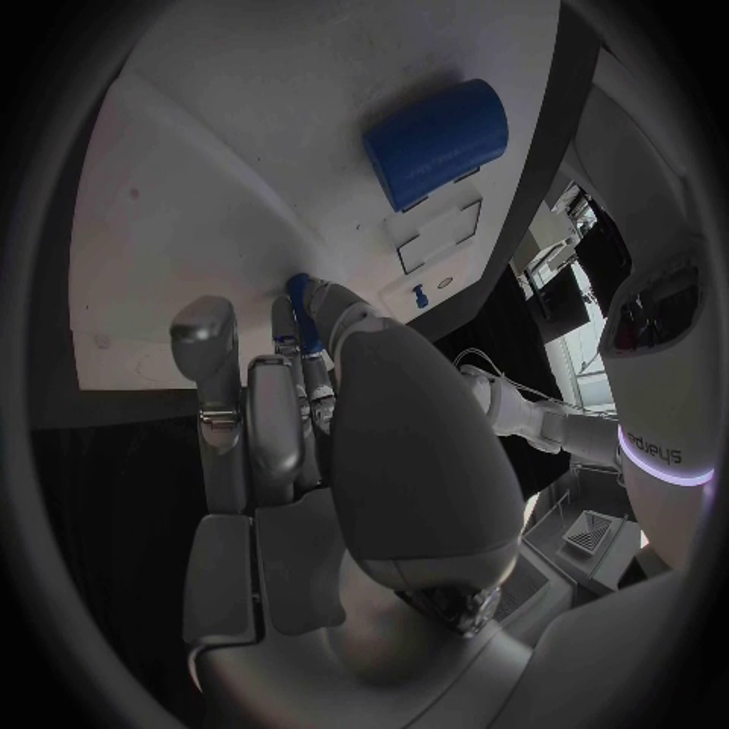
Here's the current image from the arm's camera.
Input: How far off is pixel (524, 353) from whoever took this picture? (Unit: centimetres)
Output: 119.0 cm.
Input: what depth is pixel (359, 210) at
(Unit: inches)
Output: 4.3 in.
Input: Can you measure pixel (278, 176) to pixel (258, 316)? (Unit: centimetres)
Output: 8.1 cm.
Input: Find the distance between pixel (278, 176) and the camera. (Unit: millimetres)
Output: 72 mm.
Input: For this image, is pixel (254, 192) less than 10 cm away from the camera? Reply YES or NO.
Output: YES.
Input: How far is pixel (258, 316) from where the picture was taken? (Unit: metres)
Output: 0.133 m.
